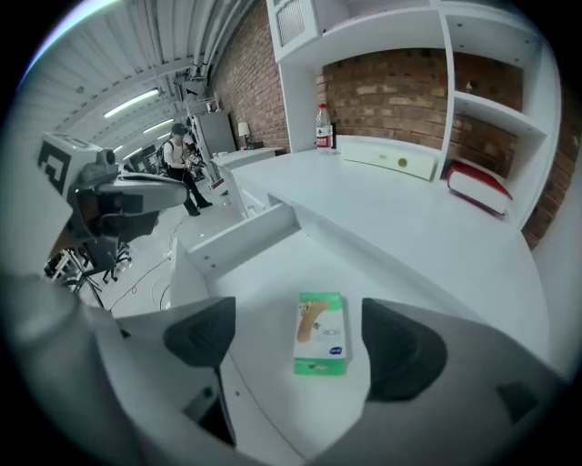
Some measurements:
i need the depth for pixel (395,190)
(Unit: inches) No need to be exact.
10
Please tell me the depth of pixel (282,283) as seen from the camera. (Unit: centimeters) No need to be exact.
27
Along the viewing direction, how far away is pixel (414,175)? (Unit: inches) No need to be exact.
12
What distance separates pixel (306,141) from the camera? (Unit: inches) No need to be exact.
29
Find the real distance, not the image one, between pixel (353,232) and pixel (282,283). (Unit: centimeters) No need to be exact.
18
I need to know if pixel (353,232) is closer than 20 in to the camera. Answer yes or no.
yes
